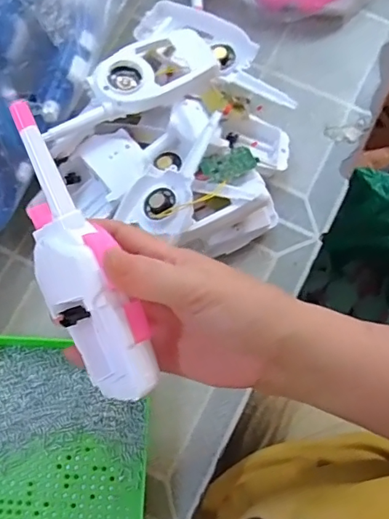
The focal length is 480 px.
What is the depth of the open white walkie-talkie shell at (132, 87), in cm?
40.1
